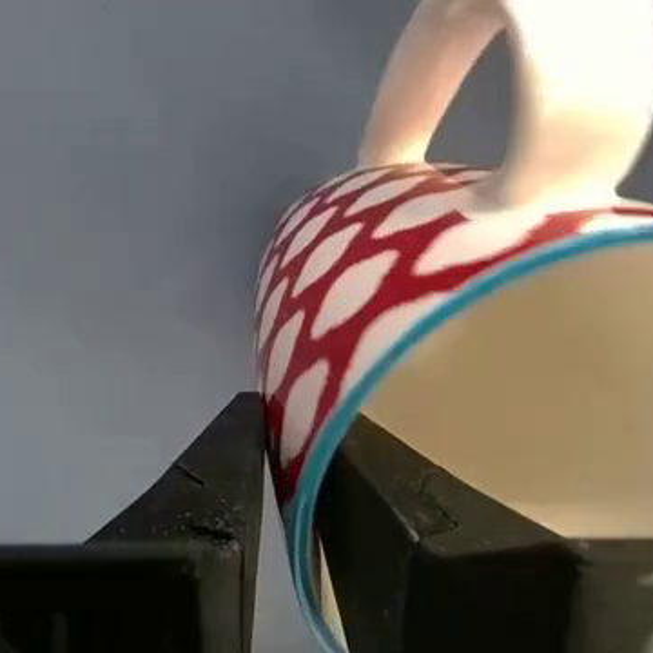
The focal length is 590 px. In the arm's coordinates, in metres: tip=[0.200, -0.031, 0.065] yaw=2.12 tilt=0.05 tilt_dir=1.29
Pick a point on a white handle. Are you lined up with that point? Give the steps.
White handle: pixel (536, 91)
Spot straight below the gripper: (300, 427)
Gap right in the image ≈ 0.026 m
Gap up in the image ≈ 0.058 m
Image right, in the arm's axes = (cos(yaw), sin(yaw)) = (cos(2.12), sin(2.12)) = (-0.522, 0.853)
Image up, in the arm's axes = (-sin(yaw), cos(yaw)) = (-0.853, -0.522)
Move = gap right * image right + gap up * image up = 0.026 * (-0.522, 0.853) + 0.058 * (-0.853, -0.522) = (-0.063, -0.008) m
Target = tip + move = (0.200, -0.031) + (-0.063, -0.008) = (0.137, -0.039) m
Distance to move = sqrt((-0.063)^2 + (-0.008)^2) = 0.064 m
Lined up (within 0.02 m)? 0.064 >= 0.02, so no
